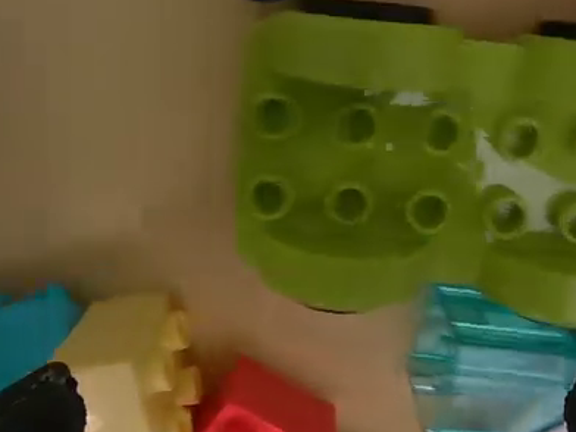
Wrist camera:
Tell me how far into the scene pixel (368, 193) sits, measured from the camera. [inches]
4.4 in

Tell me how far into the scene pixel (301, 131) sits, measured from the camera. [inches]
4.3 in

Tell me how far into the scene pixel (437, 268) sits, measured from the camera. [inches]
4.7 in

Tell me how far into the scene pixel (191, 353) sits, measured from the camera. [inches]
6.2 in

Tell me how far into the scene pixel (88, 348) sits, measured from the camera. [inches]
5.1 in

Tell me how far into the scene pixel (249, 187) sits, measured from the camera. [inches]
4.5 in

